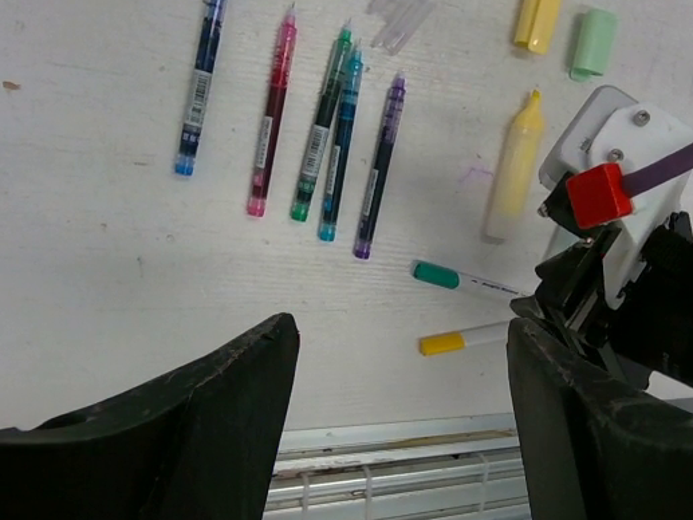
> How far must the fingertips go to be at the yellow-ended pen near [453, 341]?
23.9 centimetres
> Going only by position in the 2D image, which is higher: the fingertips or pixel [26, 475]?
the fingertips
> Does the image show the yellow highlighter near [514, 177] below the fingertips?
no
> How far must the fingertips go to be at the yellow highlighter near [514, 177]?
23.8 centimetres
